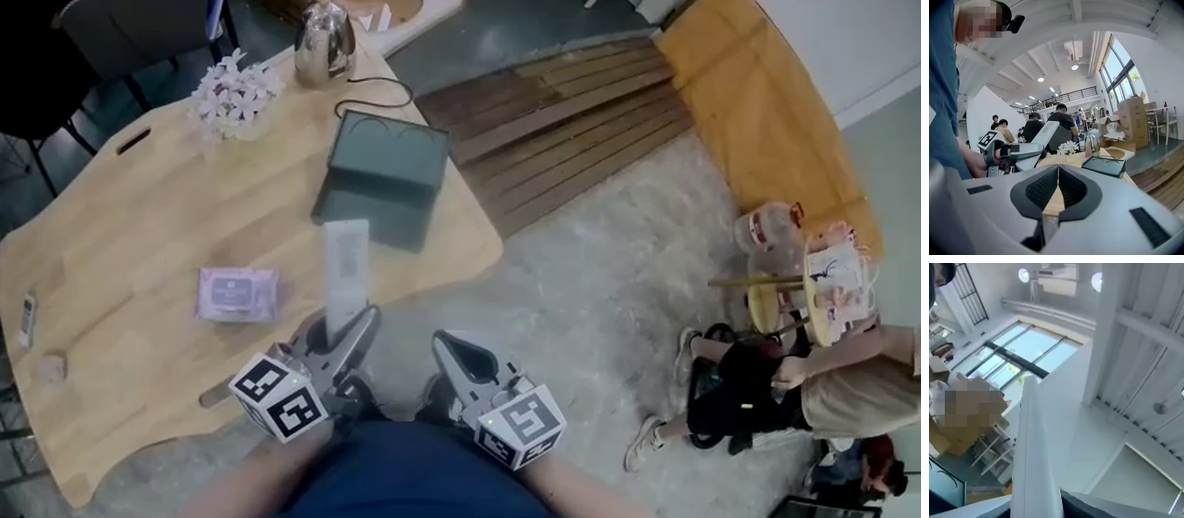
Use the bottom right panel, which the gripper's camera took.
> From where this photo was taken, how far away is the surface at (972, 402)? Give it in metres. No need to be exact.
1.70 m.
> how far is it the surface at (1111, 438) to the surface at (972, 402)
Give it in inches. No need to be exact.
105 in.
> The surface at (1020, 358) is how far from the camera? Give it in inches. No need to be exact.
184 in.
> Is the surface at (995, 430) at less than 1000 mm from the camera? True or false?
False.
